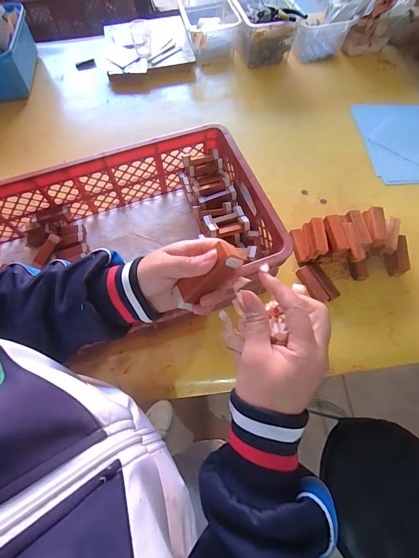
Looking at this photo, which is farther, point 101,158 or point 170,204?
point 170,204

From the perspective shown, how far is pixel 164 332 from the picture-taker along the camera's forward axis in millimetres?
594

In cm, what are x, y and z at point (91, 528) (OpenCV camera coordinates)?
(-7.1, 13.8, 19.8)

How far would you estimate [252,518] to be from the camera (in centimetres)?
23.0

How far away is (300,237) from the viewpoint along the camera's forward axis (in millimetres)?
649

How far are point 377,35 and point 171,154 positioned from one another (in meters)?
0.846

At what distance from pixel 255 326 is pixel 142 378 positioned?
1.215ft

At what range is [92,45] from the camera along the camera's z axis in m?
0.856

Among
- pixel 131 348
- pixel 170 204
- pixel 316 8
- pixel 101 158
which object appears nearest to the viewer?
pixel 101 158

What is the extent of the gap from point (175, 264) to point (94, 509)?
0.554 ft

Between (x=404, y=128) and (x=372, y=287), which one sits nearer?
(x=372, y=287)

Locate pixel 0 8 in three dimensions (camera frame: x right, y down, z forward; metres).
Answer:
(-0.627, -0.805, 0.663)

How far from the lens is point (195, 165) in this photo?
59.1 centimetres

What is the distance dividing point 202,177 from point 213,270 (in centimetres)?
40.0

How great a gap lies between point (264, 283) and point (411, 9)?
3.711 ft

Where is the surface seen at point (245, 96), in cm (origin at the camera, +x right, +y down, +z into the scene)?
(11.4, -59.9, 83.3)

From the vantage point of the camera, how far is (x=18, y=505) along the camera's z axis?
0.598 ft

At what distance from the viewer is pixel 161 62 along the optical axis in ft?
2.567

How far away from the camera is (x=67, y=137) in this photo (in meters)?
0.745

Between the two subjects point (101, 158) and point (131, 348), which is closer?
point (101, 158)

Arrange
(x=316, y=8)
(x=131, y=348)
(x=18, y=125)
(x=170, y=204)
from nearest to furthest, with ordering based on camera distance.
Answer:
1. (x=131, y=348)
2. (x=170, y=204)
3. (x=18, y=125)
4. (x=316, y=8)

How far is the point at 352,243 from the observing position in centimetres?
57.1

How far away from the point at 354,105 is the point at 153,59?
0.634m
